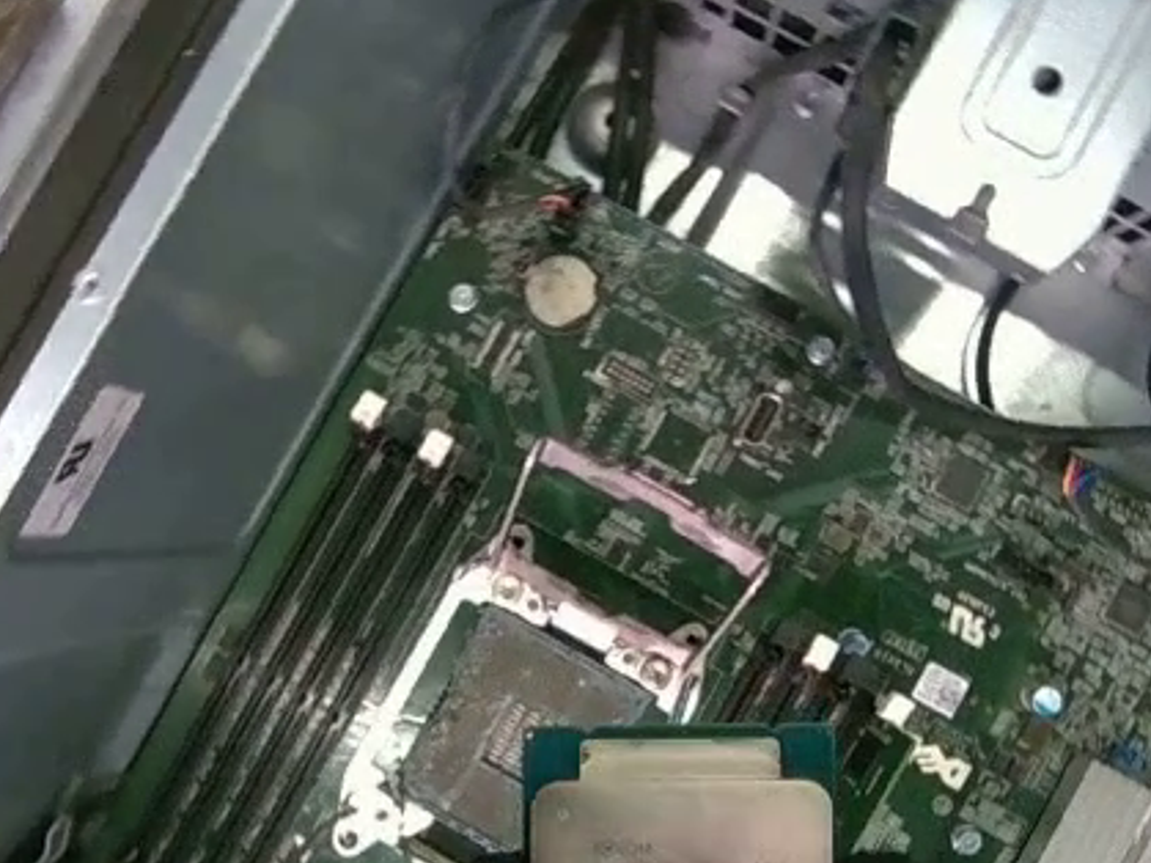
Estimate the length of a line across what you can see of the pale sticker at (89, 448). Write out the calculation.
Physical size ≈ 3.2 cm
Edge pixels: (37, 540), (125, 387)
Apparent size = √((125 − 37)² + (540 − 387)²) = 177 px
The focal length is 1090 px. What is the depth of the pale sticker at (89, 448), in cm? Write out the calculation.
Distance = focal length × physical size ÷ apparent size = 1090 × 3.2 ÷ 177 = 19.7 cm
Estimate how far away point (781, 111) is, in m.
0.320
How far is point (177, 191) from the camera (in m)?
0.157
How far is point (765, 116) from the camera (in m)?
0.321
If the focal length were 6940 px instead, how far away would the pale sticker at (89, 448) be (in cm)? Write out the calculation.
Distance = focal length × physical size ÷ apparent size = 6940 × 3.2 ÷ 177 = 125.5 cm
